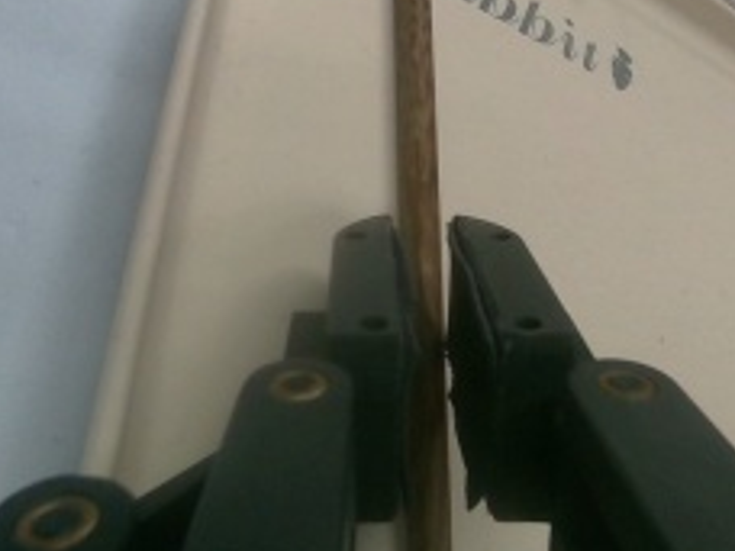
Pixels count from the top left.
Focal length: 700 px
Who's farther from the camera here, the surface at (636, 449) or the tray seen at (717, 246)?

The tray seen at (717, 246)

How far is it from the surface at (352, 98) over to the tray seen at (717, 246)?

4.7 inches

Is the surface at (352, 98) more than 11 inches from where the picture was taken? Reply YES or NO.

NO

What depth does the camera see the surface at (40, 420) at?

3.4 inches

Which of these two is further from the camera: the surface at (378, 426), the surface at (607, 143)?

The surface at (607, 143)

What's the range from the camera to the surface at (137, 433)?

3.6 inches

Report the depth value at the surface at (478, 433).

3.2 inches

